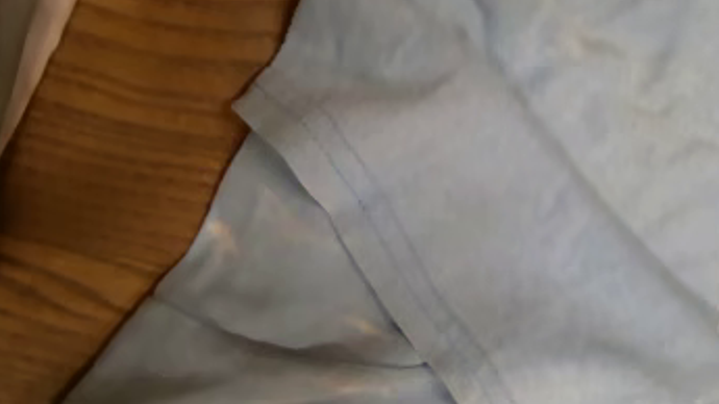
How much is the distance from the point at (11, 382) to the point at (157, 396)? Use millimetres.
42 mm
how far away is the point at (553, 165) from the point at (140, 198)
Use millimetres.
125 mm
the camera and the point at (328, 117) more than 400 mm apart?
no
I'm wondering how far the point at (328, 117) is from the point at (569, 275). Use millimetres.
92 mm
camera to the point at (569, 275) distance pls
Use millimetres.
216 mm
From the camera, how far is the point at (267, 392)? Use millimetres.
206 mm
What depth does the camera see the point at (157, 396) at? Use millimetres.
201 mm
